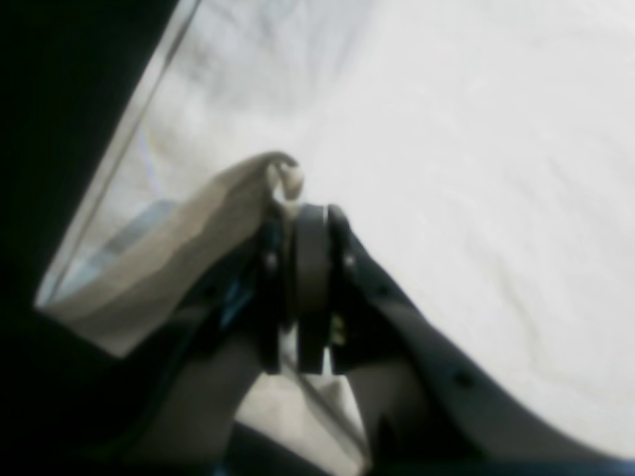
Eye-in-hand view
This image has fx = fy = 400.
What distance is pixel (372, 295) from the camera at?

84 mm

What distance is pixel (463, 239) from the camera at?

197 mm

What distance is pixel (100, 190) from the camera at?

137 mm

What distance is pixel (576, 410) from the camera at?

213 mm

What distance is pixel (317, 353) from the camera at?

105 mm

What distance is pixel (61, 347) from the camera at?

124 mm

